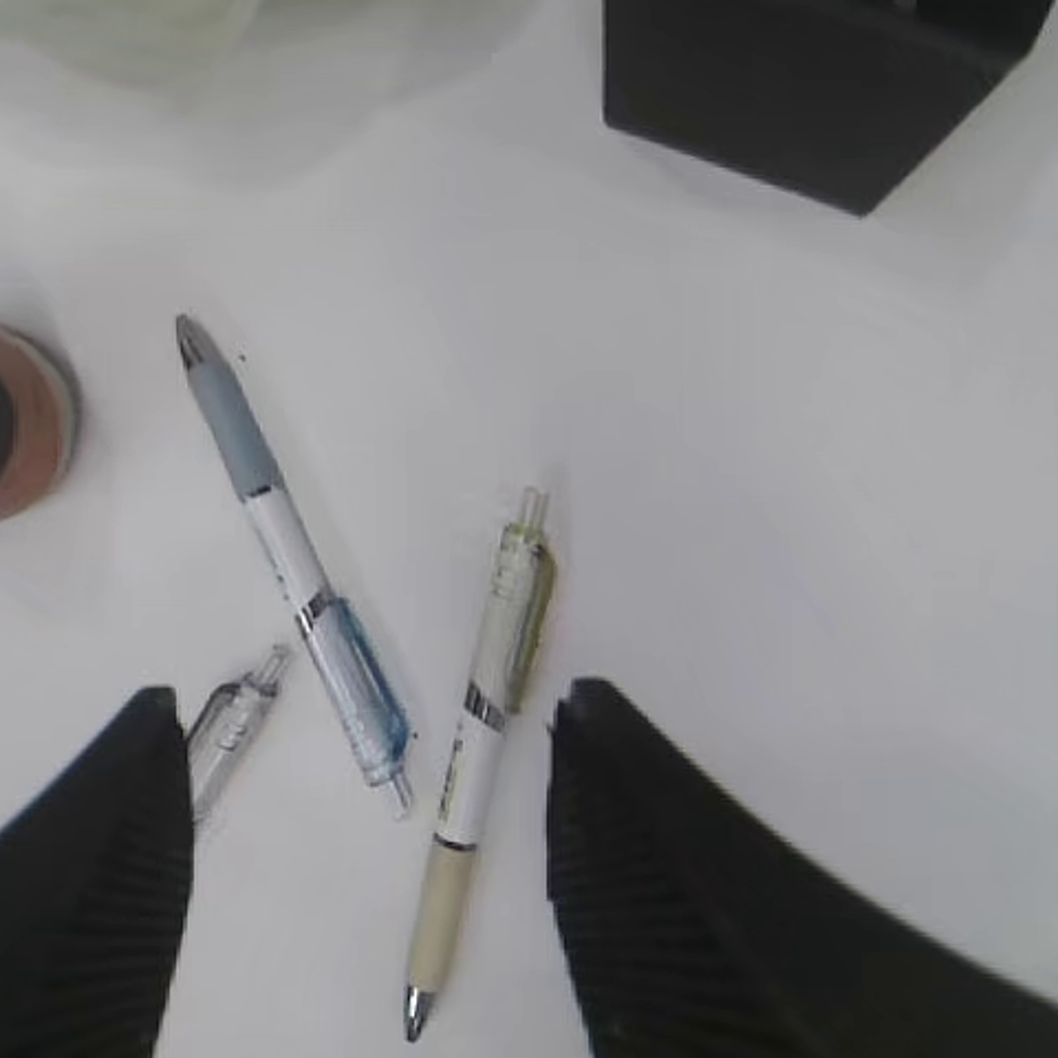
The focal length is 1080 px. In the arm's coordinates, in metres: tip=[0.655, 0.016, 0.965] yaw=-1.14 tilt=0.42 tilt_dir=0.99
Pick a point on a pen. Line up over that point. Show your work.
Pen: pixel (364, 704)
Going straight down, the gripper lands at: (499, 535)
Offset right in the image ≈ -0.035 m
Offset up in the image ≈ -0.045 m
Image right, in the arm's axes = (cos(yaw), sin(yaw)) = (cos(-1.14), sin(-1.14)) = (0.418, -0.909)
Image up, in the arm's axes = (-sin(yaw), cos(yaw)) = (0.909, 0.418)
Move = offset right * image right + offset up * image up = -0.035 * (0.418, -0.909) + (-0.045) * (0.909, 0.418) = (-0.056, 0.013) m
New position = tip + move = (0.655, 0.016) + (-0.056, 0.013) = (0.599, 0.029) m
Distance to move = sqrt((-0.056)^2 + 0.013^2) = 0.057 m
Lined up before moving (within 0.02 m)? 0.057 >= 0.02, so no
